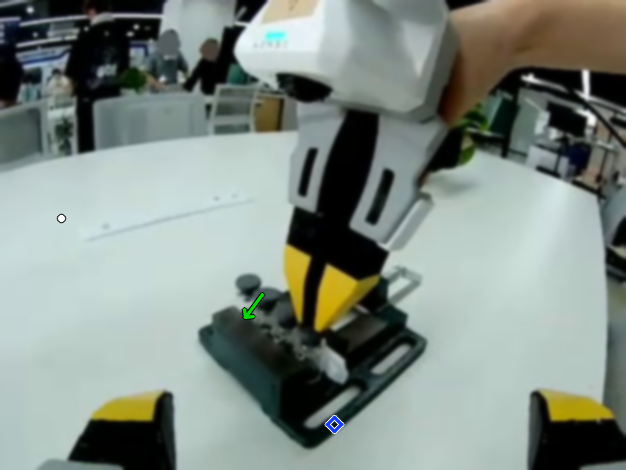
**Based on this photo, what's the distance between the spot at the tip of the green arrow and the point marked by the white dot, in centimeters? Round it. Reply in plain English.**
Roughly 43 cm.

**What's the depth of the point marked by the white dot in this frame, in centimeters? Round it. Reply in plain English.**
44 cm or so.

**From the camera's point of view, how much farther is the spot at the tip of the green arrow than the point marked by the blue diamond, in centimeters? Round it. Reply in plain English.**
Looks like 3 cm.

